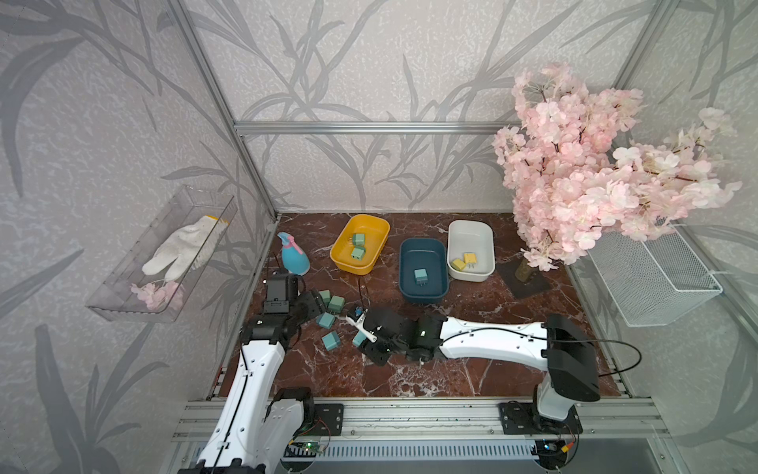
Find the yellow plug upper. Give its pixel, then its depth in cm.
(470, 259), 105.1 cm
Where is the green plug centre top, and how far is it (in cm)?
(357, 253), 106.4 cm
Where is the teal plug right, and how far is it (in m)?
(421, 276), 0.999 m
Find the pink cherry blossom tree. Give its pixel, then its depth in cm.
(571, 184), 53.5 cm
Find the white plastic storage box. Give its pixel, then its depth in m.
(464, 237), 1.095 m
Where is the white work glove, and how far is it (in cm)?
(189, 247), 69.4 cm
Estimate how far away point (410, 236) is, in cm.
116.4
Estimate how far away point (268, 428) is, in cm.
54.8
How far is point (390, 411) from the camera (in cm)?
77.5
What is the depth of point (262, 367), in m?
0.479
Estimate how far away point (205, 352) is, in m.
0.850
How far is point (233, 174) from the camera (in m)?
0.996
